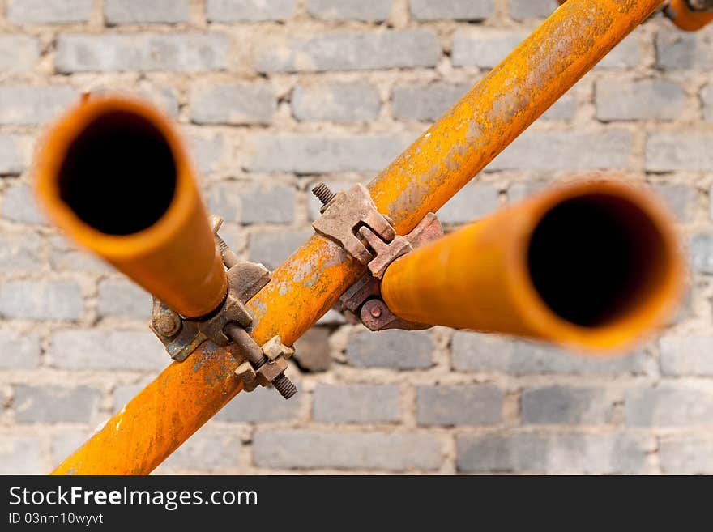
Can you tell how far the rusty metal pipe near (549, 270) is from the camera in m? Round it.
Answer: 0.35 metres
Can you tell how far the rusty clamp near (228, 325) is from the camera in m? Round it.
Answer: 0.54 metres
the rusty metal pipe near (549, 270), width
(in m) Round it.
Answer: 0.05 metres
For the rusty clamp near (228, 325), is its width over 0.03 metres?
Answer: yes
